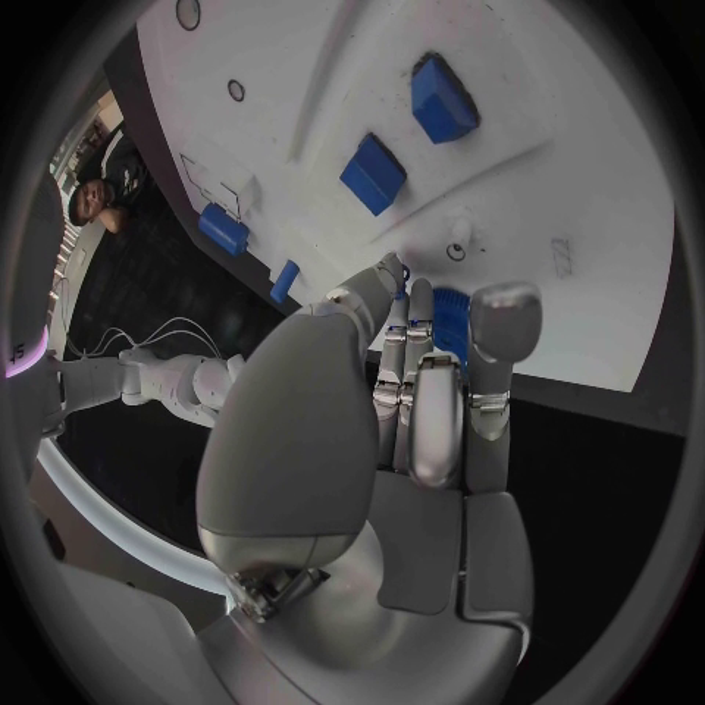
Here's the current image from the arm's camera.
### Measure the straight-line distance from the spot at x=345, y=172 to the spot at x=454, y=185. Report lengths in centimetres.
Just about 4.3 centimeters.

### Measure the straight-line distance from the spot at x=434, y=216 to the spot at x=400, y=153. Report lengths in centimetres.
Just about 3.5 centimeters.

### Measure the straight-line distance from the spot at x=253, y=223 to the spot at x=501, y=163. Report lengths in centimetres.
Just about 23.0 centimeters.

